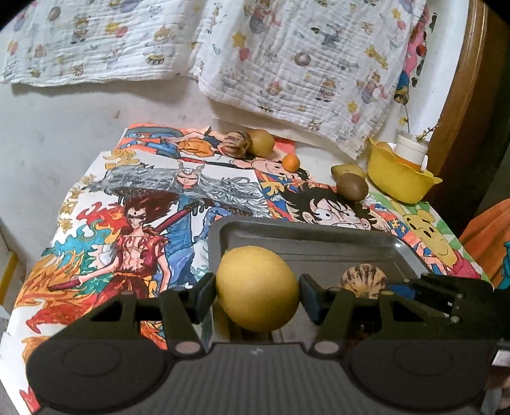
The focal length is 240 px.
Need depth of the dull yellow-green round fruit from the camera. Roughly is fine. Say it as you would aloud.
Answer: four hundred forty-one millimetres
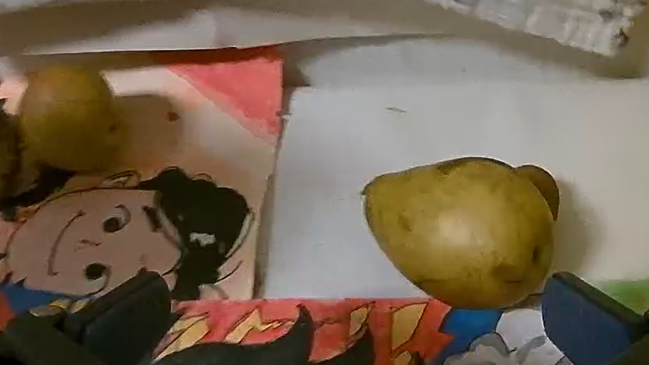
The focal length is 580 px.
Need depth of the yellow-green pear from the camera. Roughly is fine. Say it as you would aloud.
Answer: one hundred seventy-seven millimetres
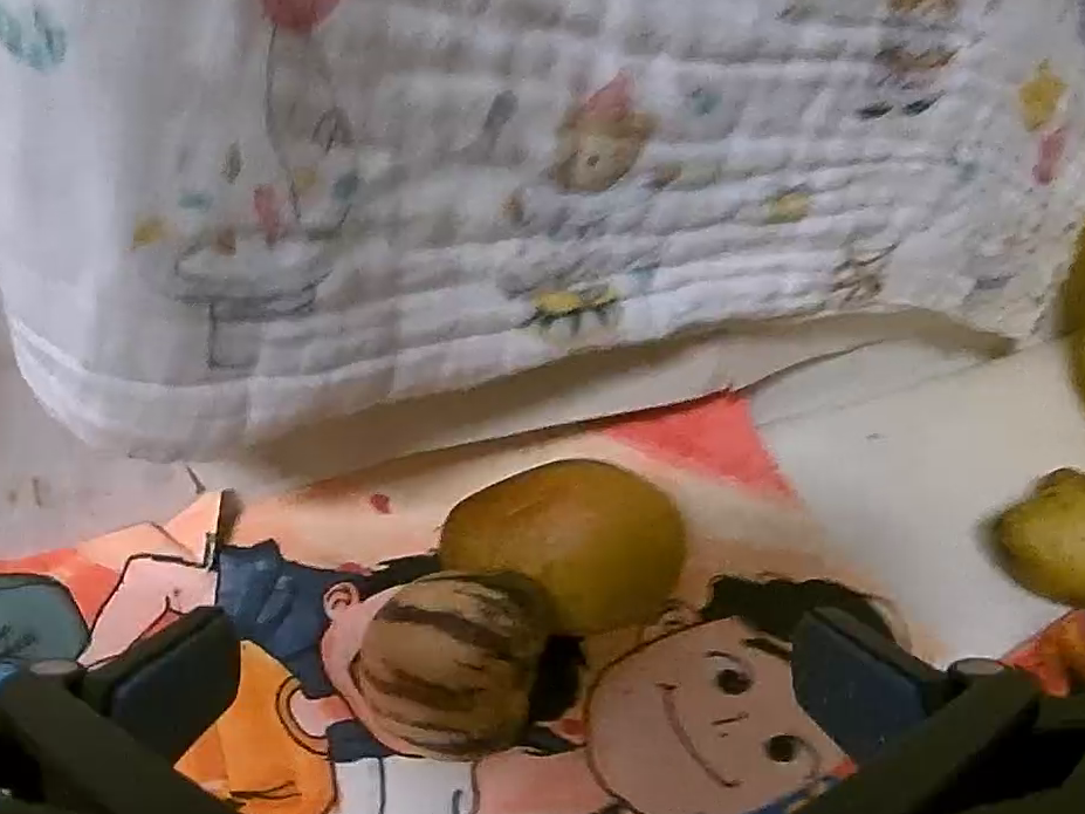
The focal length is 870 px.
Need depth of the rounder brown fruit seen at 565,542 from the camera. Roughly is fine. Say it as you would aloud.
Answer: two hundred forty millimetres
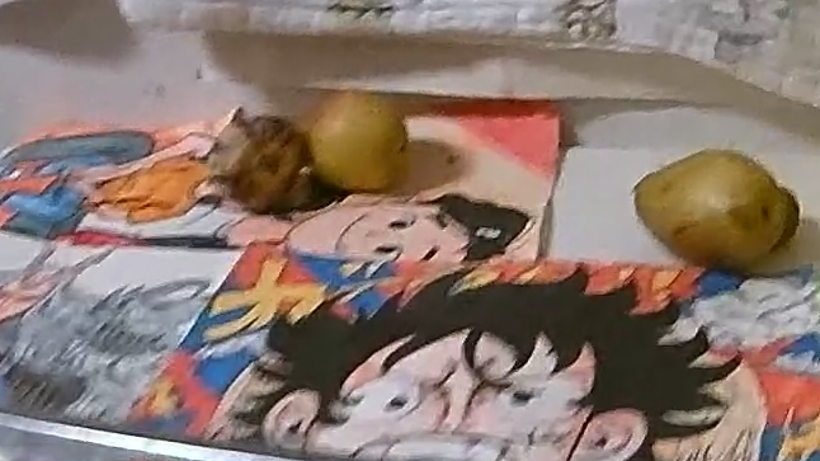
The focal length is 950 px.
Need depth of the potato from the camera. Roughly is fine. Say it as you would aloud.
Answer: three hundred seventy-nine millimetres
